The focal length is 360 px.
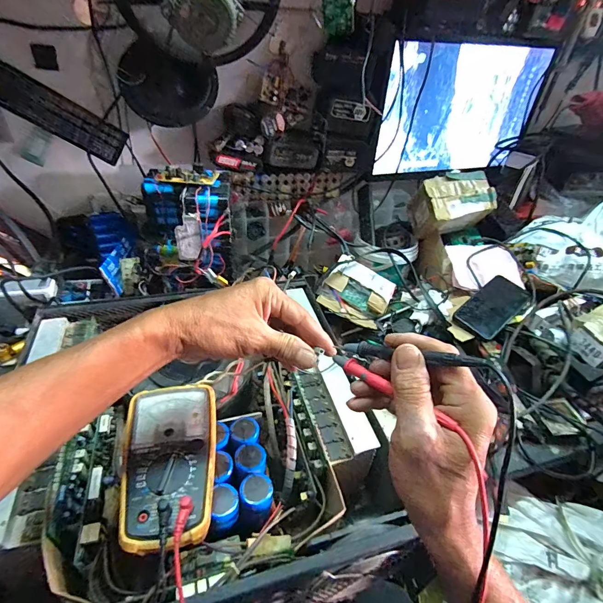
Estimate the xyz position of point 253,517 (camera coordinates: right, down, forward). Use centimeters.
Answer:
(-5.0, 22.5, 38.0)

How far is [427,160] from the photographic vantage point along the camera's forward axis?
866 millimetres

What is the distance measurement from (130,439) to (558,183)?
100.0 centimetres

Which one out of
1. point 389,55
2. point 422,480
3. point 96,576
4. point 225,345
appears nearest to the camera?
point 422,480

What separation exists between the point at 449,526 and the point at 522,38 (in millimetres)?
931

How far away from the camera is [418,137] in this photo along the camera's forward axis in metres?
0.825

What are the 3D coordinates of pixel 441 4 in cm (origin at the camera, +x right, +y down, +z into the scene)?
(24.3, -51.6, 63.2)

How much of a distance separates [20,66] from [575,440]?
110.6 centimetres

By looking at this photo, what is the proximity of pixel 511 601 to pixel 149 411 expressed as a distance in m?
0.350

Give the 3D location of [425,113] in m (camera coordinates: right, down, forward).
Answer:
(0.270, -0.410, 0.795)

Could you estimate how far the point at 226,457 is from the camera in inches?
15.97

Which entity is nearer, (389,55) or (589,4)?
(389,55)

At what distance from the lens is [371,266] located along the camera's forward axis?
789mm

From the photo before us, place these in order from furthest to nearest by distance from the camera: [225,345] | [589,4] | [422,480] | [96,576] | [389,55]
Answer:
[589,4] > [389,55] > [96,576] > [225,345] > [422,480]

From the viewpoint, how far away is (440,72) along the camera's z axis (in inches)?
29.63

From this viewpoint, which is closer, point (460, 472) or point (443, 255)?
point (460, 472)

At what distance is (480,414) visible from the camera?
247 mm

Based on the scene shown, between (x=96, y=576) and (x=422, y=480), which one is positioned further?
(x=96, y=576)

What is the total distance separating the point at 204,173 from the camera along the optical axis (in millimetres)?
611

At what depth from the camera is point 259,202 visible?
792 mm

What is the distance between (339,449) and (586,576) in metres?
0.454

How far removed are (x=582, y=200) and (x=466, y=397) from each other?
2.649ft

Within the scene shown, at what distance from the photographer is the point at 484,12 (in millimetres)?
694
